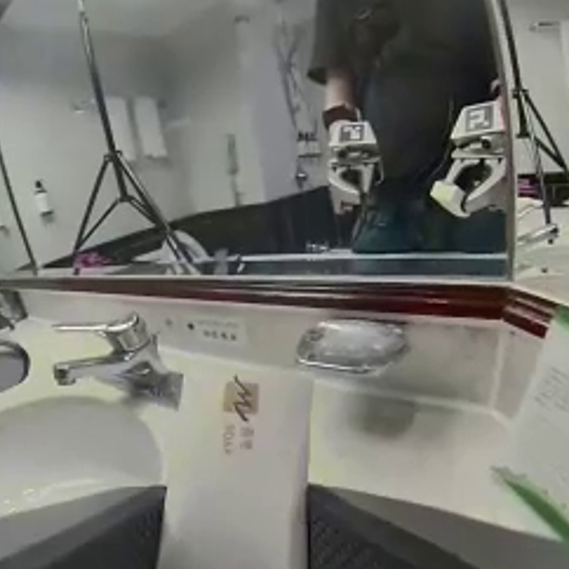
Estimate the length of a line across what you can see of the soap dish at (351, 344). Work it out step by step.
Physical size ~ 11.0 cm
Edge pixels: (297, 347), (407, 347)
Apparent size = 407 - 297 = 110 px
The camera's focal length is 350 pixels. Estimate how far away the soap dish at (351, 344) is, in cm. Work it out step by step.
Depth = focal length * physical size / apparent size = 350 * 11.0 / 110 = 35.0 cm
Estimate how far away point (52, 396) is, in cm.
53.7
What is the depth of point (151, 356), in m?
0.500
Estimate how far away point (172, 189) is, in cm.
217.8
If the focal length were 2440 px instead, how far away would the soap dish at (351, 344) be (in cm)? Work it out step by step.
Depth = focal length * physical size / apparent size = 2440 * 11.0 / 110 = 244.0 cm
